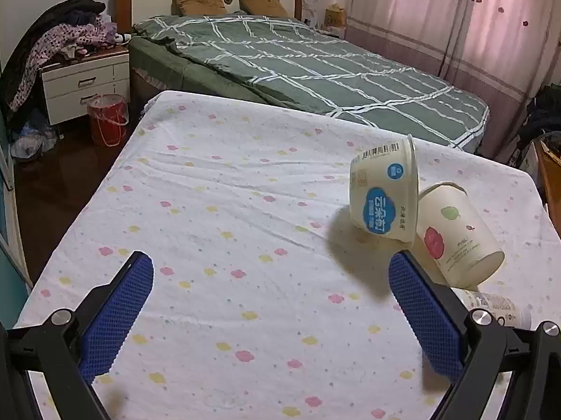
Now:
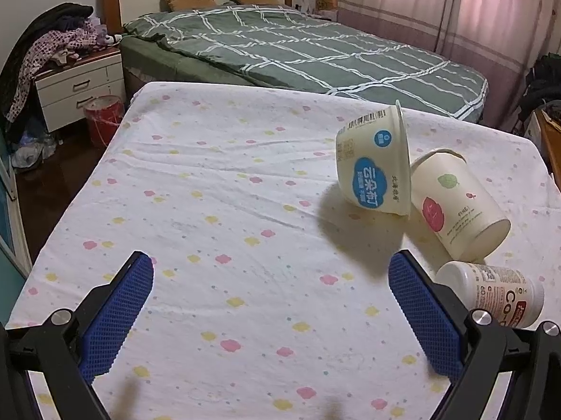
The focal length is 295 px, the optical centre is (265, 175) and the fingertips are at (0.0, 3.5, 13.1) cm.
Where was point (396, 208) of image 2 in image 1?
[401, 235]
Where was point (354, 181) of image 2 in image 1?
[365, 209]
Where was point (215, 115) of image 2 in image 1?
[229, 130]
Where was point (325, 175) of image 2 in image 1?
[334, 198]
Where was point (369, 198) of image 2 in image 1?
[377, 225]
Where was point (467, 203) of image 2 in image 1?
[466, 234]
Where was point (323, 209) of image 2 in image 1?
[332, 231]
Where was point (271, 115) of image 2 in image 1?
[284, 135]
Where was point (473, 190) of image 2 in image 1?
[473, 223]
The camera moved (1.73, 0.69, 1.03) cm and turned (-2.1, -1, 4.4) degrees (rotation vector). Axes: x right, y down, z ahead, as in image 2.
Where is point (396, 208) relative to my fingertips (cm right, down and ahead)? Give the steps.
Match in image 1: (401, 235)
Lens distortion: too large to triangulate
Depth ~ 19.3 cm
Right of the camera ~ 9.3 cm
Down from the camera ~ 2.4 cm
From the fingertips = (right, down, depth) - fingertips = (9.3, 2.4, 19.3) - (0.0, 3.5, 13.1) = (9.3, -1.1, 6.2) cm
Would closing now pinch that exact spot? no
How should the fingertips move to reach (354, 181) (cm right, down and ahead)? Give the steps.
Match in image 1: (365, 209)
Lens distortion: too large to triangulate
Depth ~ 20.1 cm
Right of the camera ~ 6.3 cm
Down from the camera ~ 0.5 cm
From the fingertips = (right, down, depth) - fingertips = (6.3, 0.5, 20.1) - (0.0, 3.5, 13.1) = (6.3, -3.0, 7.0) cm
Would closing now pinch that exact spot? no
